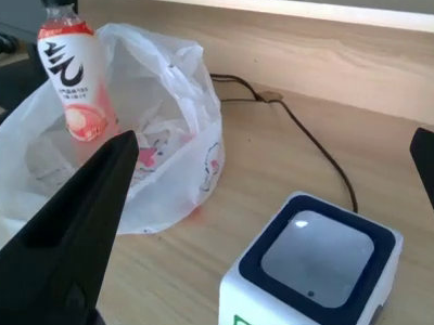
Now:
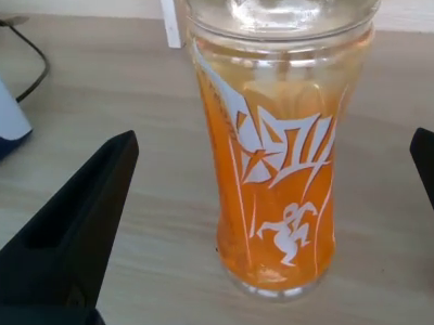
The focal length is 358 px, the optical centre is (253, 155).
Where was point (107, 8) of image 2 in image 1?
[376, 101]
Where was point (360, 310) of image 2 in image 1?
out of view
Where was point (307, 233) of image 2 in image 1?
out of view
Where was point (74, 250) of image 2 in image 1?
on the gripper
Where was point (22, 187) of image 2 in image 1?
out of view
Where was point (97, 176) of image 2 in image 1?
on the gripper
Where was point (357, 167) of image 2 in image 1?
out of view
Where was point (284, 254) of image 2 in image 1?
out of view
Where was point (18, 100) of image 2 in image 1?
hidden
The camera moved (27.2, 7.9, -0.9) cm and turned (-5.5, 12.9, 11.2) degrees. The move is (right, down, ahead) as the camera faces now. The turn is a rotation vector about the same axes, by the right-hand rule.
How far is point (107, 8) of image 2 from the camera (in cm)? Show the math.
Match in image 1: (376, 101)
Lens distortion: small
Without the rotation = (376, 101) rotated by (5.5, -12.9, -11.2) degrees = (278, 54)
Disparity in x = 278 - 107 = 171 px
Pixels from centre = 278 - 253 = 25 px
Depth = (focal length * move right - pixels from centre * move ahead) / disparity = (358 * 27.2 - 25 * (-0.9)) / 171 = (9737.6 - (-22.5)) / 171 = 9760.1 / 171 = 57.1 cm
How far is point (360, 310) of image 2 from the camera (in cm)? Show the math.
Match in image 1: out of view, so can't triangulate
Depth ~ 19.9 cm
